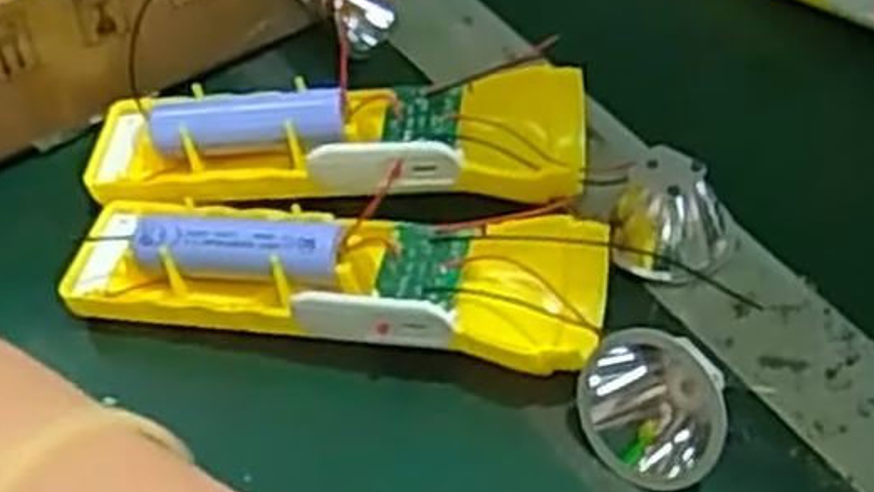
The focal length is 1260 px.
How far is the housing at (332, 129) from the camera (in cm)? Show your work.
Edge pixels: (98, 135), (587, 132)
Real span ≈ 16.2 cm
Span in pixels = √((587 − 98)² + (135 − 132)²) = 489 px
Distance from the camera = focal length × real span ÷ span in pixels = 1260 × 16.2 ÷ 489 = 41.7 cm
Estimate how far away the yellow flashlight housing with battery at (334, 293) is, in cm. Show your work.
Edge pixels: (60, 282), (609, 293)
Real span ≈ 16.6 cm
Span in pixels = √((609 − 60)² + (293 − 282)²) = 549 px
Distance from the camera = focal length × real span ÷ span in pixels = 1260 × 16.6 ÷ 549 = 38.1 cm
